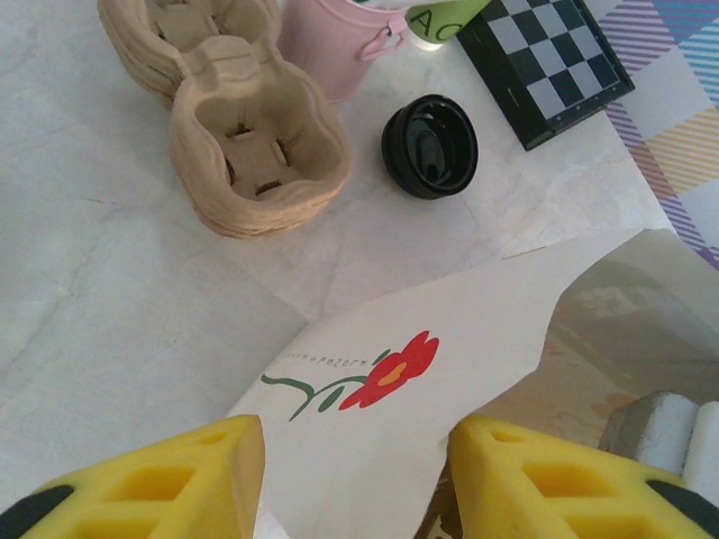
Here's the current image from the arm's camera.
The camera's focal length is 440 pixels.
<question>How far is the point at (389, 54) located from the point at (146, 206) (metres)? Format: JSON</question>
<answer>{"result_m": 0.289}</answer>
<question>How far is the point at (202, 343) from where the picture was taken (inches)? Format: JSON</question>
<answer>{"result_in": 12.5}</answer>
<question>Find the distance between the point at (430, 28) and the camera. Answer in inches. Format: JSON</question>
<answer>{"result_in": 17.4}</answer>
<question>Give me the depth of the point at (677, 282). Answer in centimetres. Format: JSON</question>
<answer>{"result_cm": 12.3}</answer>
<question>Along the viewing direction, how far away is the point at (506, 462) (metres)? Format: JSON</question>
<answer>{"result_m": 0.068}</answer>
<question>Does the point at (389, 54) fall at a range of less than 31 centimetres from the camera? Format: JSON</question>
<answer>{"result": false}</answer>
